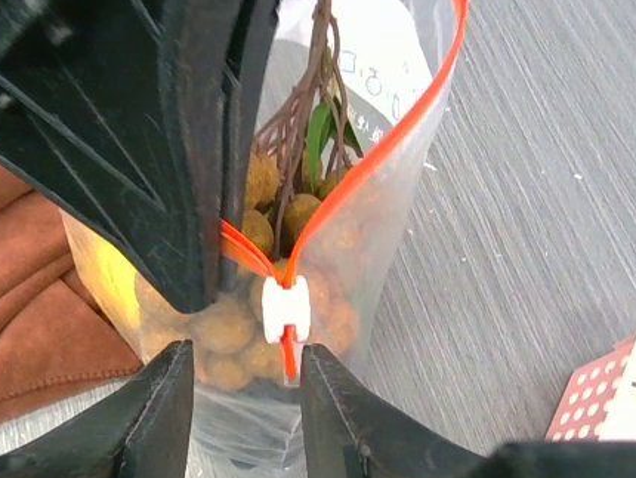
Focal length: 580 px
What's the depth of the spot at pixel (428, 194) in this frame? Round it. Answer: 45 cm
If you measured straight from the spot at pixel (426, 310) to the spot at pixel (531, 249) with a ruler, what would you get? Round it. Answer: 10 cm
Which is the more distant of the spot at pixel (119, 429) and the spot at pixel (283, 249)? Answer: the spot at pixel (283, 249)
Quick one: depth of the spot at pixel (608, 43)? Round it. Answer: 54 cm
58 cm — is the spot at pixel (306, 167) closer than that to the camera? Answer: yes
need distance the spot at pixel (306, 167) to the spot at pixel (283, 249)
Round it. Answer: 4 cm
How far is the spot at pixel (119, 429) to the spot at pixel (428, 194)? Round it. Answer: 39 cm
